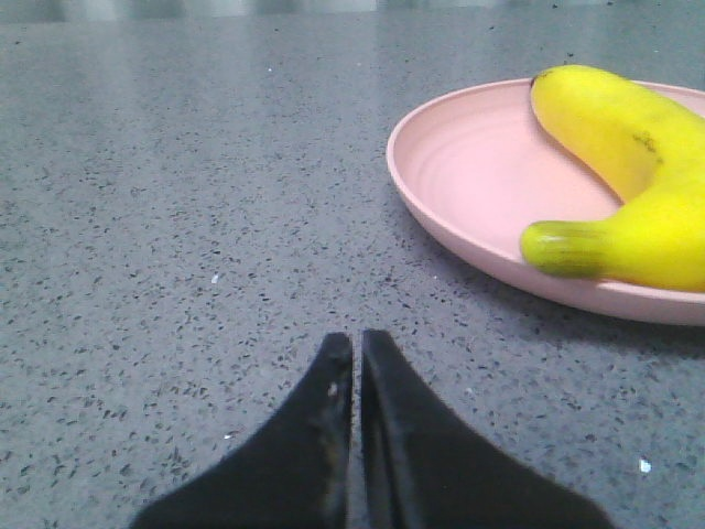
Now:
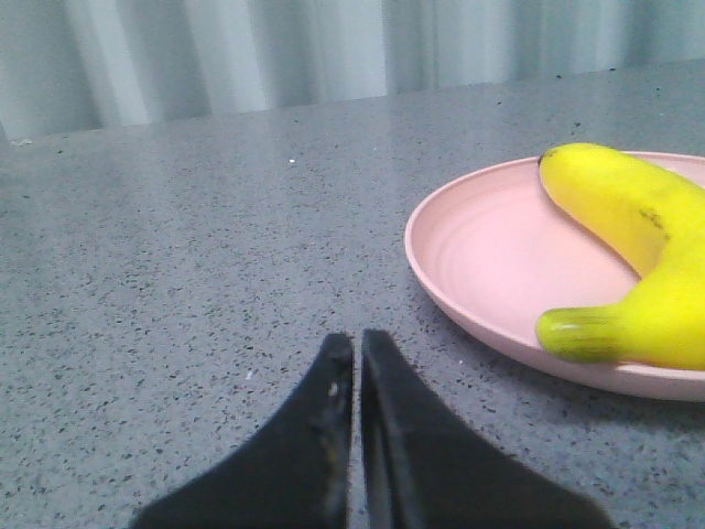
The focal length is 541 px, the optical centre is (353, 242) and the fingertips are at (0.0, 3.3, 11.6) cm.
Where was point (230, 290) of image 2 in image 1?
[198, 194]
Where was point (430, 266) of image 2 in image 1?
[411, 181]
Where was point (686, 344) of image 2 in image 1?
[674, 263]
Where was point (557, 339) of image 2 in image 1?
[542, 251]
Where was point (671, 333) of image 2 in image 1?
[661, 251]
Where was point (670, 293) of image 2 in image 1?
[662, 212]
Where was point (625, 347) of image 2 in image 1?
[611, 263]
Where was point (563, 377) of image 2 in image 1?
[539, 295]
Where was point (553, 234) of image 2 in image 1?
[539, 157]
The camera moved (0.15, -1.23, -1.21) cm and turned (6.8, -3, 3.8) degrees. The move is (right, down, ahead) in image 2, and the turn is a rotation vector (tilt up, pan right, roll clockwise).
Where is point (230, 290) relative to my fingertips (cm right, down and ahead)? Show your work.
In image 1: (198, 194)
Lens distortion: small
Corrected for the turn = (198, 194) rotated by (-6.8, 3, -3.8) degrees = (228, 268)
Shift in y = 268 − 290 = -22 px
Pixels from centre = 268 − 242 = 26 px
Depth = (focal length × move down − pixels from centre × move ahead) ÷ shift = (541 × (-1.23) − 26 × (-1.21)) ÷ (-22) = (-665.43 − (-31.46)) ÷ (-22) = -633.97 ÷ (-22) = 28.8 cm
Right of the camera = (x − centre x) × depth ÷ focal length = (230 − 353) × 28.8 ÷ 541 = -6.5 cm
Down from the camera = (y − centre y) × depth ÷ focal length = (290 − 242) × 28.8 ÷ 541 = 2.6 cm
Offset = (right, down, depth) − fingertips = (-6.5, 2.6, 28.8) − (0.0, 3.3, 11.6) = (-6.5, -0.7, 17.2) cm
Between the fingers? no
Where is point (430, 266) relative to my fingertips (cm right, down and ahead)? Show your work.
In image 1: (411, 181)
Lens distortion: small
Corrected for the turn = (411, 181) rotated by (-6.8, 3, -3.8) degrees = (437, 241)
Shift in y = 241 − 266 = -25 px
Pixels from centre = 241 − 242 = -1 px
Depth = (focal length × move down − pixels from centre × move ahead) ÷ shift = (541 × (-1.23) − (-1) × (-1.21)) ÷ (-25) = (-665.43 − 1.21) ÷ (-25) = -666.64 ÷ (-25) = 26.7 cm
Right of the camera = (x − centre x) × depth ÷ focal length = (430 − 353) × 26.7 ÷ 541 = 3.8 cm
Down from the camera = (y − centre y) × depth ÷ focal length = (266 − 242) × 26.7 ÷ 541 = 1.2 cm
Offset = (right, down, depth) − fingertips = (3.8, 1.2, 26.7) − (0.0, 3.3, 11.6) = (3.8, -2.1, 15.1) cm
Between the fingers? no
